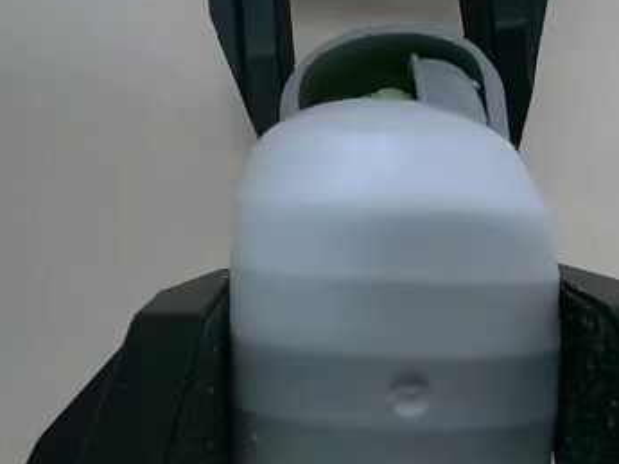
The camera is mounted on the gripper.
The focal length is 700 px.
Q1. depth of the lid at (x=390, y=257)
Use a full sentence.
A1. Seen from the camera, the lid at (x=390, y=257) lies at a depth of 76 mm.

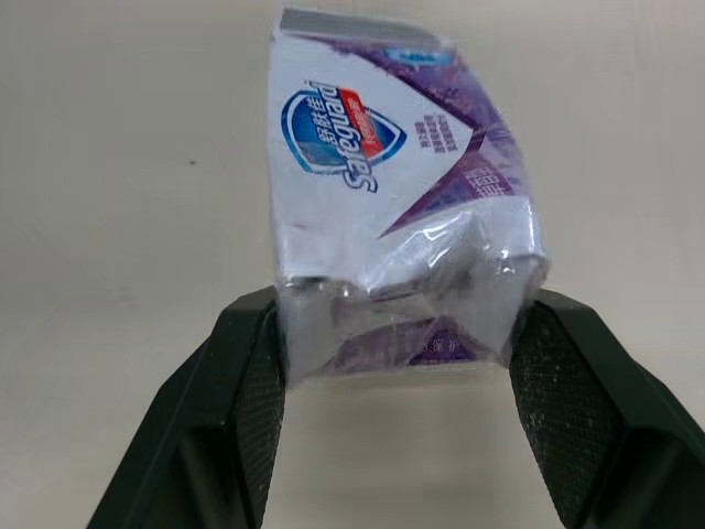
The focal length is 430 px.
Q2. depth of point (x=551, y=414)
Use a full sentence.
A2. Seen from the camera, point (x=551, y=414) lies at a depth of 76 mm.

